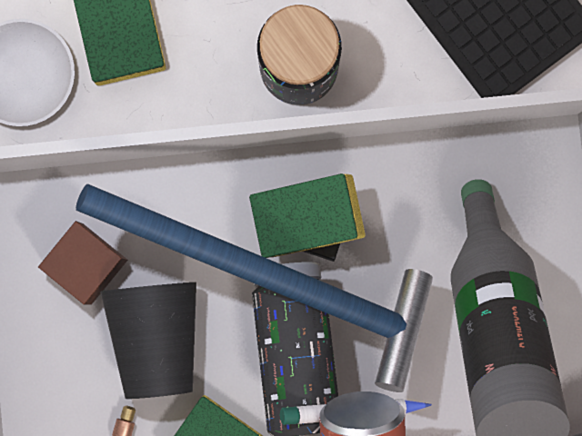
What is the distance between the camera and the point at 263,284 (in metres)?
1.374

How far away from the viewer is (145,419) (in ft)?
4.920

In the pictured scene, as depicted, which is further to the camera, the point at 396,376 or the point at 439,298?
the point at 439,298

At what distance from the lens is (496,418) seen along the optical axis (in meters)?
1.263

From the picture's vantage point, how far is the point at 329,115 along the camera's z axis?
4.586ft

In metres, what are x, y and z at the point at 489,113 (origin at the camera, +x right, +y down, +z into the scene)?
(0.180, -0.095, 1.428)

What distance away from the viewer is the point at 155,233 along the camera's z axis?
1.333 metres

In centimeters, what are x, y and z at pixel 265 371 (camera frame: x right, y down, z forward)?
(-2.3, 13.7, 140.9)

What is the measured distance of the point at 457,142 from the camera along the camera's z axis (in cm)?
151.4

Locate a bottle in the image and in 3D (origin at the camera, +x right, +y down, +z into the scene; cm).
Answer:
(504, 329), at (17.8, 9.3, 131.0)

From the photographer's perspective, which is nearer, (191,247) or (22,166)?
(191,247)

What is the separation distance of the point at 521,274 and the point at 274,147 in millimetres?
288

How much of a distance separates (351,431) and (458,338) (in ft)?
0.704

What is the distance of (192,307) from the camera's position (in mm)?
1448

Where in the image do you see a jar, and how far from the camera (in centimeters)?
(299, 54), 138.4 centimeters

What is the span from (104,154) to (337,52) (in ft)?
0.788

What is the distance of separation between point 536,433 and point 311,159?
1.234 ft

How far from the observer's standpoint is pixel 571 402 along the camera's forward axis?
4.920ft

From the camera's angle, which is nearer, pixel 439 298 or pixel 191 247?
pixel 191 247
